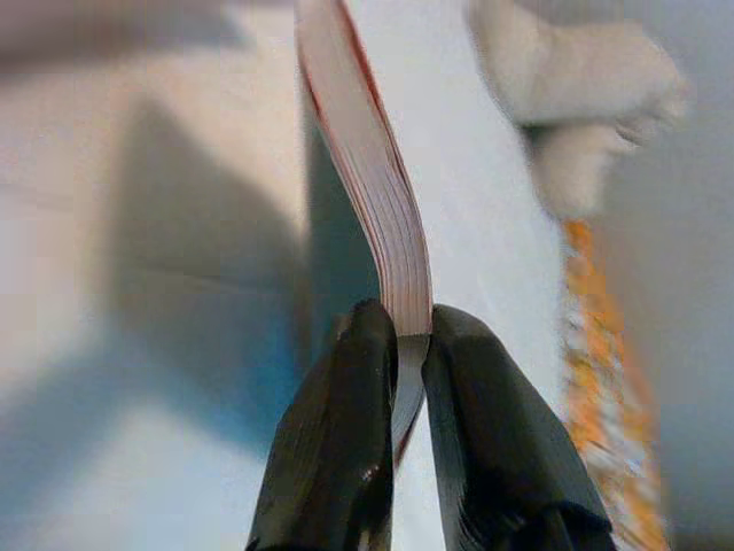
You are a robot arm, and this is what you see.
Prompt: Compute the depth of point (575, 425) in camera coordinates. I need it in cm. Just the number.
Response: 64.6

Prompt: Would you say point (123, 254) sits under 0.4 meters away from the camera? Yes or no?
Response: Yes

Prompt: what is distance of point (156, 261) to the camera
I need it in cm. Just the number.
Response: 18.9

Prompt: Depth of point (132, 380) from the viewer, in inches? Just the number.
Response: 6.6

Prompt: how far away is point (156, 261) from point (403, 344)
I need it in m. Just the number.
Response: 0.135

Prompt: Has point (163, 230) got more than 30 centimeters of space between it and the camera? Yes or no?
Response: No

